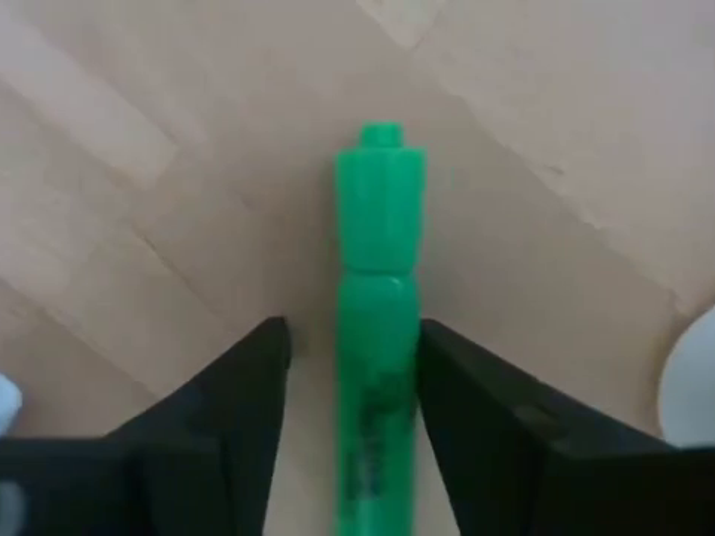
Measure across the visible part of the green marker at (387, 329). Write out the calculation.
Real size ≈ 1.7 cm
Endpoints: (335, 329), (419, 329)
Apparent size = 419 - 335 = 84 px
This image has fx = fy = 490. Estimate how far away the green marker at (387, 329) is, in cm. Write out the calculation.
Distance from the camera = focal length · real size / apparent size = 490 · 1.7 / 84 = 9.9 cm
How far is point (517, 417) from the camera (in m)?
0.065
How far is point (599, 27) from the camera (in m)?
0.100
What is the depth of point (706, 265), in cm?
10.8
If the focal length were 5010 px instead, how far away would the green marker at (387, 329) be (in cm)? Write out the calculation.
Distance from the camera = focal length · real size / apparent size = 5010 · 1.7 / 84 = 101.4 cm
